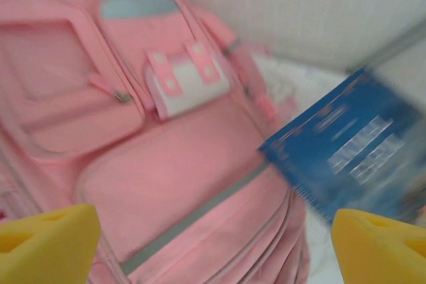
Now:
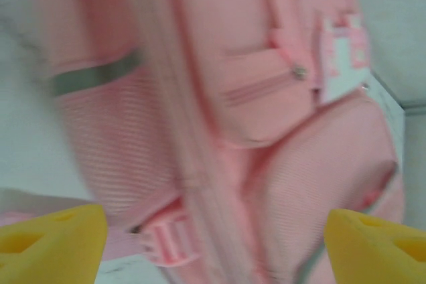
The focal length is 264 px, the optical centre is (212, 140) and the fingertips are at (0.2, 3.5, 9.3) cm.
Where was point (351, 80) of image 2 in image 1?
[203, 93]
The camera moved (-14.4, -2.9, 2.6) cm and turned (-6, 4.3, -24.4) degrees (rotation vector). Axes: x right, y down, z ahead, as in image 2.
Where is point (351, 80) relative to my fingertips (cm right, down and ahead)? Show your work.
Same point in image 1: (203, 93)
Lens distortion: small
Without the rotation = (203, 93) rotated by (6, -4.3, 24.4) degrees = (210, 61)
Shift in x = 210 − 351 = -141 px
Pixels from centre = 210 − 212 = -2 px
Depth = (focal length × move right − pixels from centre × move ahead) / shift = (264 × (-14.4) − (-2) × 2.6) / (-141) = (-3801.6 − (-5.2)) / (-141) = -3796.4 / (-141) = 26.9 cm
Right of the camera ≈ 14.3 cm
Down from the camera ≈ -6.2 cm
Offset = (right, down, depth) − fingertips = (14.3, -6.2, 26.9) − (0.2, 3.5, 9.3) = (14.1, -9.7, 17.6) cm
Between the fingers? no
